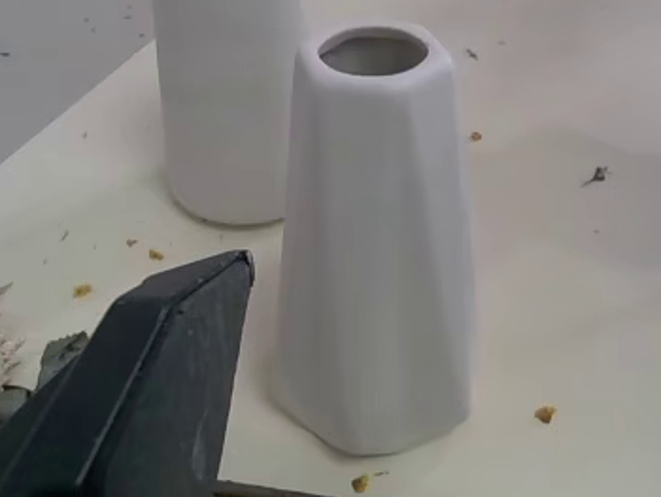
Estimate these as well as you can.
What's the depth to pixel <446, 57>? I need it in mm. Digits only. 198
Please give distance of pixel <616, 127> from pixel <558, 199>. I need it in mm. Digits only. 83
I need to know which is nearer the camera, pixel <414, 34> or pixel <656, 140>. pixel <414, 34>
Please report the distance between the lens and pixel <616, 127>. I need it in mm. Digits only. 416
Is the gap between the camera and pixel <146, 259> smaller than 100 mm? Nope
